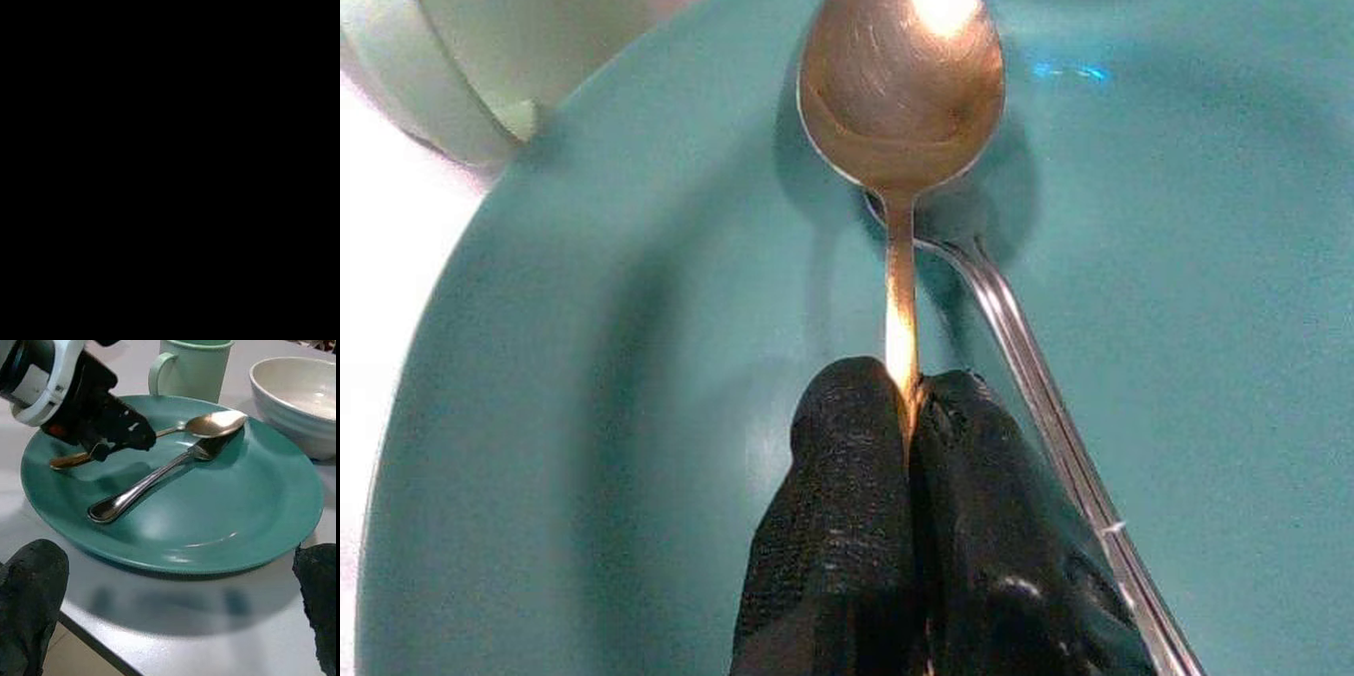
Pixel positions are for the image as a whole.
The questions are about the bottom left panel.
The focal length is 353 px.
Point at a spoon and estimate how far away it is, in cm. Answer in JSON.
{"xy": [204, 424], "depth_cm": 32.8}
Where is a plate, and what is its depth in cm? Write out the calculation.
Location: (229, 518)
Opposite edges: (35, 509), (322, 491)
Span in the image = √((322 - 35)² + (509 - 491)²) = 288 px
Actual span ≈ 20.3 cm
Depth = focal length · actual span / span in the image = 353 · 20.3 / 288 = 24.9 cm
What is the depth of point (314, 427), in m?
0.29
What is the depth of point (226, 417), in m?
0.33
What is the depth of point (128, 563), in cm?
20.3
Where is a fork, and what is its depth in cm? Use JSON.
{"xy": [147, 484], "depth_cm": 27.5}
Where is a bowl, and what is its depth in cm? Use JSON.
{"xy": [333, 404], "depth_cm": 38.3}
